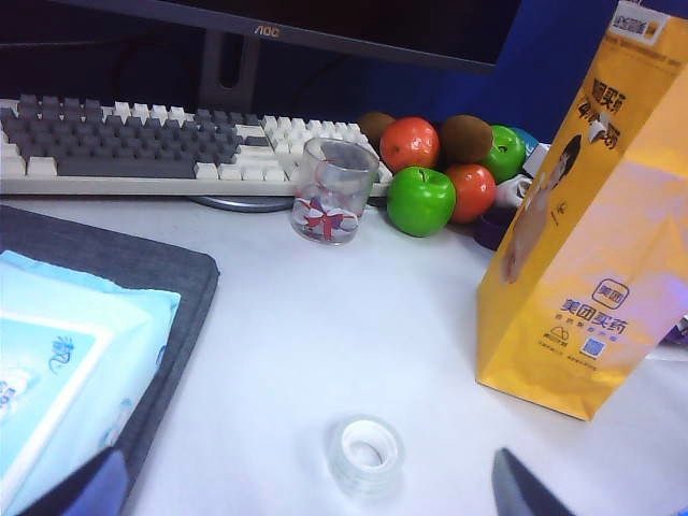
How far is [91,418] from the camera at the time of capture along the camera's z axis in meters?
0.225

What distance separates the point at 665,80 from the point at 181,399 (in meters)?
0.349

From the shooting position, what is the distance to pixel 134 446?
0.272 metres

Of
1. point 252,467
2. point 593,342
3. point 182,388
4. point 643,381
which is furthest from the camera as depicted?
point 643,381

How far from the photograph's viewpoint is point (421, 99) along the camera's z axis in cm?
75.5

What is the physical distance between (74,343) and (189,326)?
10.3 cm

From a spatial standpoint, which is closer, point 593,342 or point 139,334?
point 139,334

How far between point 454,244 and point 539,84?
0.421 meters

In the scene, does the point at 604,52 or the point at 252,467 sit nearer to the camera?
the point at 252,467

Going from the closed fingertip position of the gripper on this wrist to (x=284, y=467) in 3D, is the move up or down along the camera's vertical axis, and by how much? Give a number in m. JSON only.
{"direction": "down", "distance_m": 0.089}

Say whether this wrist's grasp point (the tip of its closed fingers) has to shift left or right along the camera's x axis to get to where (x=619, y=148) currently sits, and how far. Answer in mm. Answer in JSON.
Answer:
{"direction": "right", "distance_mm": 171}

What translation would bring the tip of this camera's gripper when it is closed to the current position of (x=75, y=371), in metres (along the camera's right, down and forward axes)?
(-0.124, 0.016, 0.142)

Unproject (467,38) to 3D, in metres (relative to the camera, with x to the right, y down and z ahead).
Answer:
(0.135, -0.262, 0.580)

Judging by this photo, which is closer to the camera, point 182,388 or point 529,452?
point 182,388

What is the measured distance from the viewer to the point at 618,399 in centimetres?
43.0

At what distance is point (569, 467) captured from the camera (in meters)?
0.356

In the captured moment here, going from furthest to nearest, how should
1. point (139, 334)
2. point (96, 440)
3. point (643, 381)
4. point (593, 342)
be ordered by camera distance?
point (643, 381) → point (593, 342) → point (139, 334) → point (96, 440)

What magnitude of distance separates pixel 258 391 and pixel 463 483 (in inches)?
5.89

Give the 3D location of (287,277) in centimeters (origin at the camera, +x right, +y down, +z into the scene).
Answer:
(-6.1, 1.7, 45.3)

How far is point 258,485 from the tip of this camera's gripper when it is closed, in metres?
0.217

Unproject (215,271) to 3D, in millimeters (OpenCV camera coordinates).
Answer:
(-114, 10, 403)

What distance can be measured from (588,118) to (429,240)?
254 millimetres

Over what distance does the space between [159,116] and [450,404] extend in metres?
0.428

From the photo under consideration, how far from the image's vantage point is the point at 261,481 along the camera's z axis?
288 mm

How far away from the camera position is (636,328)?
0.340 m

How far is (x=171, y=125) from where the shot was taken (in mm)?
533

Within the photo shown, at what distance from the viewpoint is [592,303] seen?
0.340 meters
